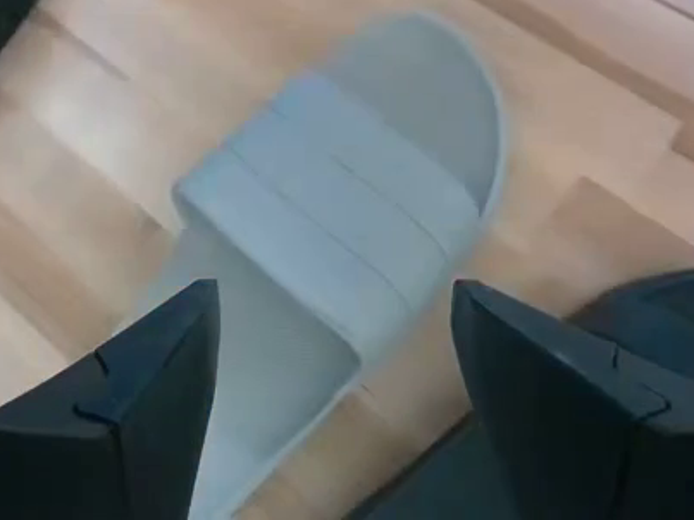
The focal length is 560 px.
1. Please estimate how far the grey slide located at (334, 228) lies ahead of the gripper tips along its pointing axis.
0.088m.
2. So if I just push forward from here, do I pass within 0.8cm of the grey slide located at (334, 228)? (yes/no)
No.
